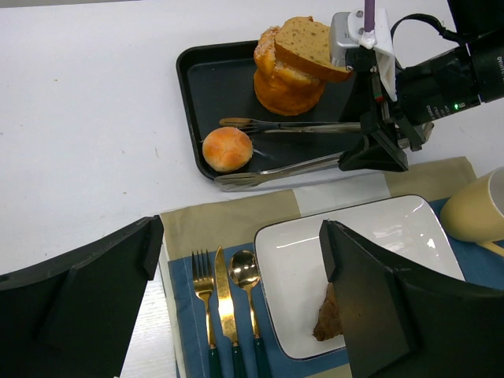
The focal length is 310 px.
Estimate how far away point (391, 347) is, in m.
0.080
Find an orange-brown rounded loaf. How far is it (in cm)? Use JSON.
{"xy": [287, 90], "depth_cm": 43.8}
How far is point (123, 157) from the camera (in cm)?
42.8
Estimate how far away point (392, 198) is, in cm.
41.8
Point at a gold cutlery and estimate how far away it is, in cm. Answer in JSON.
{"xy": [228, 299], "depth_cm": 36.7}
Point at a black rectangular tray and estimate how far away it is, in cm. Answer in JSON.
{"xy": [213, 87], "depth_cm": 49.1}
